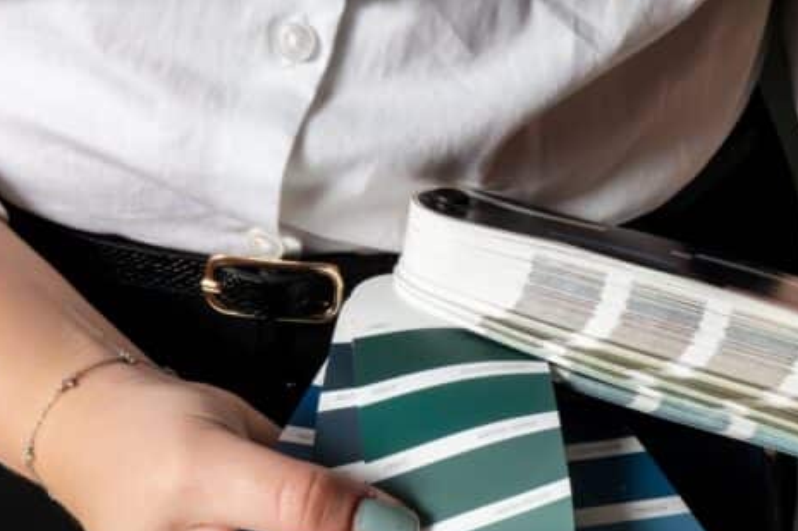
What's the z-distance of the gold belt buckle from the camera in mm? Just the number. 664
